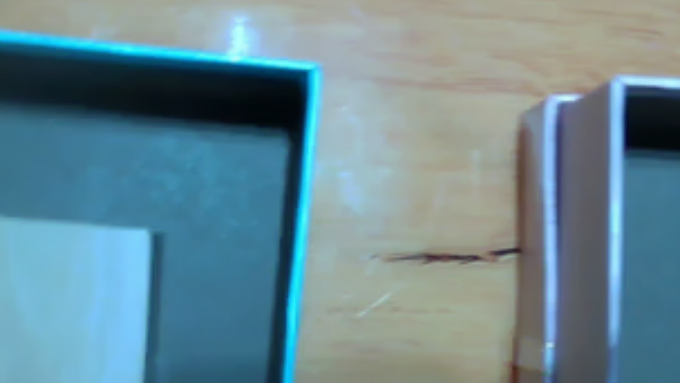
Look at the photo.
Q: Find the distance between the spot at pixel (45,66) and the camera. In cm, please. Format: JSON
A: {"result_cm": 31.1}
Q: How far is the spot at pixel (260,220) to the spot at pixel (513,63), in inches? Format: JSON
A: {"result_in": 4.0}
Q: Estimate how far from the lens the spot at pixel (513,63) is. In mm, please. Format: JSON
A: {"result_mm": 356}
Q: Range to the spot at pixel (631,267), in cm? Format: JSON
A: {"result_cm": 34.7}
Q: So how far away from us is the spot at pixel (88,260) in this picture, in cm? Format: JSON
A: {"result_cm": 27.2}
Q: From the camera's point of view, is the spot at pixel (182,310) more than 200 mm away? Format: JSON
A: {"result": true}
